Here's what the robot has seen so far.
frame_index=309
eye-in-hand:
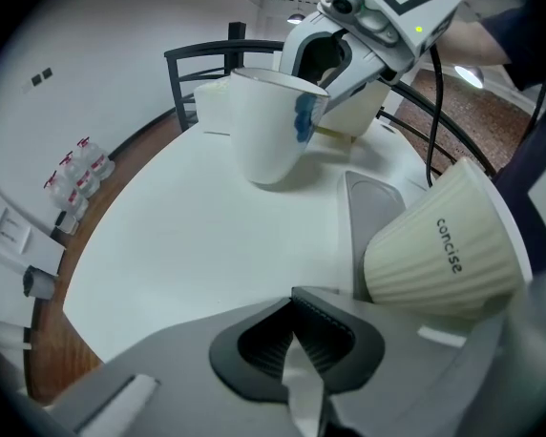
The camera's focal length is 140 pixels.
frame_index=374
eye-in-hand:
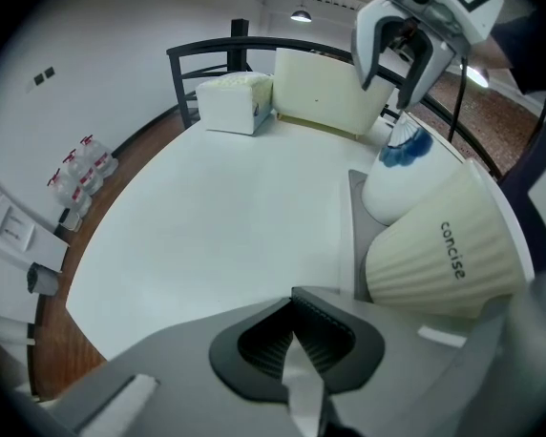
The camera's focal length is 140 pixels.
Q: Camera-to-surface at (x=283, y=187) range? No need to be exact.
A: 16 centimetres
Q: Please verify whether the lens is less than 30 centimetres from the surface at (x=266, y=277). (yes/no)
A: yes
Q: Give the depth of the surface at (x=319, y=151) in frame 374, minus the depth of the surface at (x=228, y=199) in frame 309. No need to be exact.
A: 6 centimetres
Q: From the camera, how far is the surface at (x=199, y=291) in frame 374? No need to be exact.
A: 10 centimetres
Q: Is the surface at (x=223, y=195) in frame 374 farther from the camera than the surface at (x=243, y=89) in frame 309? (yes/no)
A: yes
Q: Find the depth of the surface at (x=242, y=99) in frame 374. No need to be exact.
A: 17 centimetres
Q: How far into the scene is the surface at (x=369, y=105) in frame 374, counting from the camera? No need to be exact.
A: 17 centimetres
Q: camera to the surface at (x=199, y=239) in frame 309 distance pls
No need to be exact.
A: 12 centimetres
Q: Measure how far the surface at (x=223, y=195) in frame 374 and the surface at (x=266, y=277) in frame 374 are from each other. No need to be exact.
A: 9 centimetres
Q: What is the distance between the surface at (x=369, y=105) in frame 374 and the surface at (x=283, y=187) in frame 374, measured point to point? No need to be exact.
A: 21 centimetres
